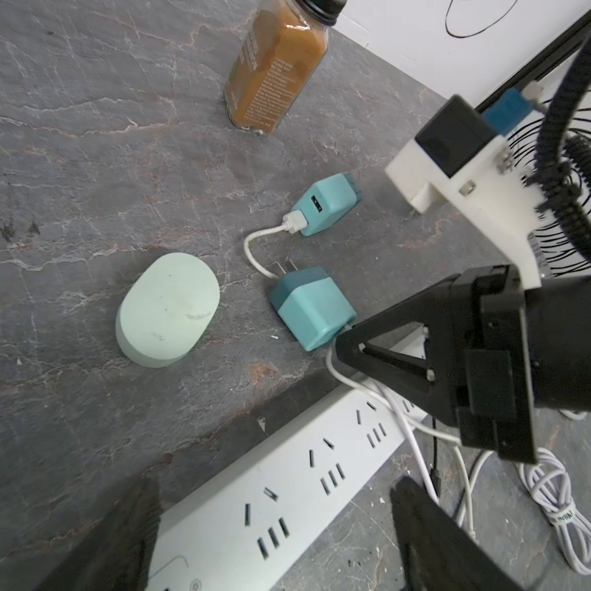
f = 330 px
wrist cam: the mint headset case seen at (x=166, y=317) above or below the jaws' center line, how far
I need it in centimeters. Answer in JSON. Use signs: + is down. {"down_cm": -0.8}
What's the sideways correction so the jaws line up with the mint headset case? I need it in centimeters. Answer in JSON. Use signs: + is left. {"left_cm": 5.2}
